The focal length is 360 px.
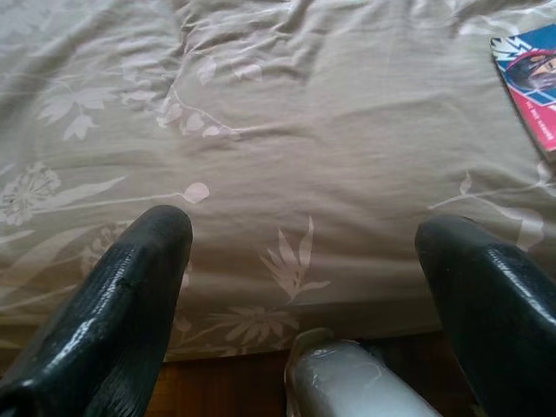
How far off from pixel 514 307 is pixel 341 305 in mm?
247

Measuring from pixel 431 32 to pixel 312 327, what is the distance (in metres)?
0.33

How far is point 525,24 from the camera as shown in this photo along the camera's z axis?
0.36m

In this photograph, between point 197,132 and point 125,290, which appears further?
point 197,132

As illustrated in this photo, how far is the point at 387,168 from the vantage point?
292 millimetres

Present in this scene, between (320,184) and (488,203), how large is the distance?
0.446ft

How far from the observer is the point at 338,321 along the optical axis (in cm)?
32.9

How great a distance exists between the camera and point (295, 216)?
0.28m

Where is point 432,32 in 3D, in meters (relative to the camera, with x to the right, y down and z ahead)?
(0.165, -0.185, 0.363)

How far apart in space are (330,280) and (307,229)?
1.81 inches

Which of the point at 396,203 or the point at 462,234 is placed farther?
the point at 396,203

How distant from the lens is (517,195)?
276 millimetres

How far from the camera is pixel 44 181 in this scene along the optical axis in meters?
0.30

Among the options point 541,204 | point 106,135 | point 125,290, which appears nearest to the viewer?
point 125,290

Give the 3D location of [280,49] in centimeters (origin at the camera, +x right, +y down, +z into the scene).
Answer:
(0.3, -16.6, 36.3)

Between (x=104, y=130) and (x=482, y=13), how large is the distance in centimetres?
41.1

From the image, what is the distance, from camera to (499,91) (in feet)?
1.05

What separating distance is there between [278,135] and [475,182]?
0.17 meters

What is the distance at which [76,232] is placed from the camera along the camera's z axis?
0.920 ft

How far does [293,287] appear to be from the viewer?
0.28 m

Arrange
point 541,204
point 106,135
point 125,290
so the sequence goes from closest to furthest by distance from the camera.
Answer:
point 125,290 → point 541,204 → point 106,135

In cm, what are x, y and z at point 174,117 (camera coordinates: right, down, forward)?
(-9.7, -8.4, 32.7)

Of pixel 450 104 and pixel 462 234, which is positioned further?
pixel 450 104
